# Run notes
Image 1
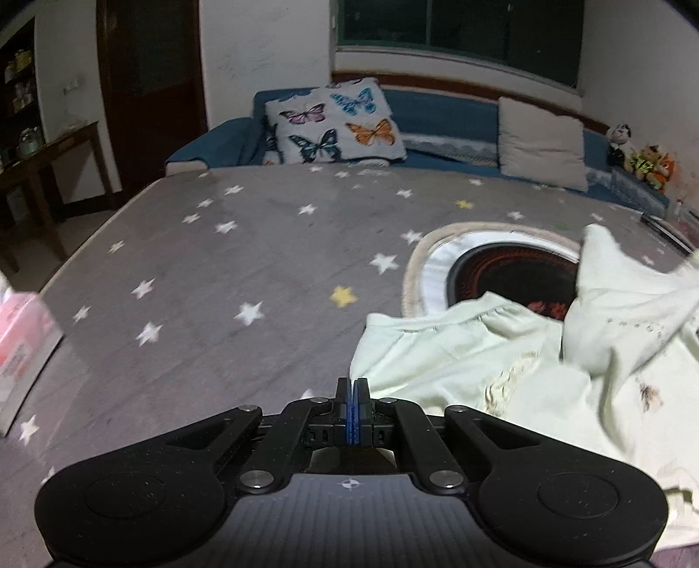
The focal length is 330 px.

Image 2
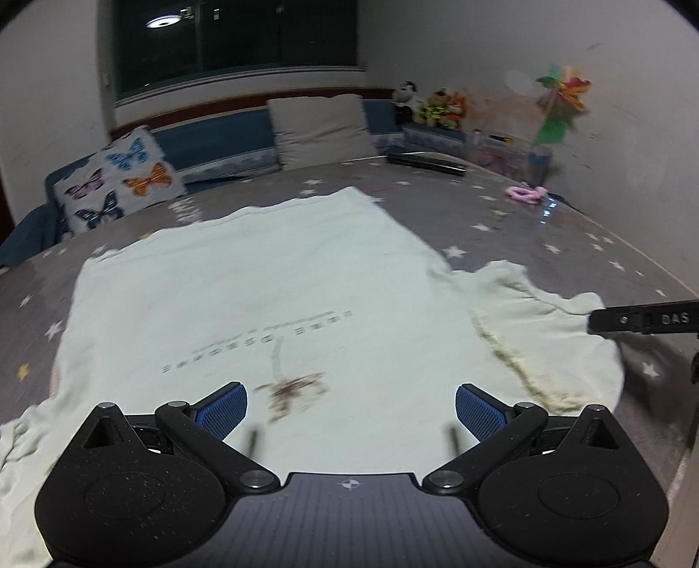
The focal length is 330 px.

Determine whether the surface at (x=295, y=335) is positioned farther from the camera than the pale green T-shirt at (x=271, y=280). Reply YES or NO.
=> NO.
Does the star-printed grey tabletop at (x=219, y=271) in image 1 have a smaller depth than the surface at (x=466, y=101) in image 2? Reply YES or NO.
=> YES.
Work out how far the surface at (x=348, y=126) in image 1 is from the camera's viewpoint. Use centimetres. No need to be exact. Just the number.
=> 137
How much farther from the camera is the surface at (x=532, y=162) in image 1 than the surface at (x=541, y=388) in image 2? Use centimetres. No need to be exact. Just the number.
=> 129
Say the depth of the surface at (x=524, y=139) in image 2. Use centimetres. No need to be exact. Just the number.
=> 144
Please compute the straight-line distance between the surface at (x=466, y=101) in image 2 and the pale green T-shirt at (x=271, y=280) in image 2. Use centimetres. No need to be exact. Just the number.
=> 201
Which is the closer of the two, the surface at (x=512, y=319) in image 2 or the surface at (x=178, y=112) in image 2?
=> surface at (x=512, y=319) in image 2
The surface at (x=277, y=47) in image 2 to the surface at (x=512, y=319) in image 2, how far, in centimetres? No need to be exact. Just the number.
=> 284
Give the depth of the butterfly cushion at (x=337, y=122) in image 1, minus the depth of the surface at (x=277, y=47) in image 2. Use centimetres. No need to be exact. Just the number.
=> -62
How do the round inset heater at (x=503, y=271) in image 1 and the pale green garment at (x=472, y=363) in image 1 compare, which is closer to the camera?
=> pale green garment
